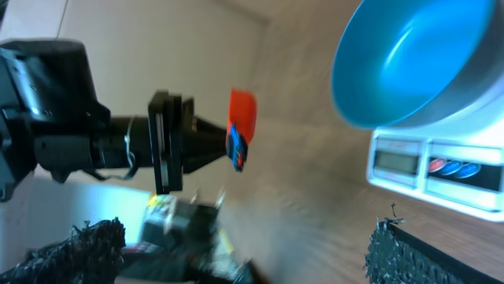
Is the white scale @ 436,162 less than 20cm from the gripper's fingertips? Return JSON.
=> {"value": false}
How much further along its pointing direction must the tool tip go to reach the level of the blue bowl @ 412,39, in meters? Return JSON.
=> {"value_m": 0.244}
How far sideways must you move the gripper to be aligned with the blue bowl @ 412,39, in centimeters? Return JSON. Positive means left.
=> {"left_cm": -18.6}
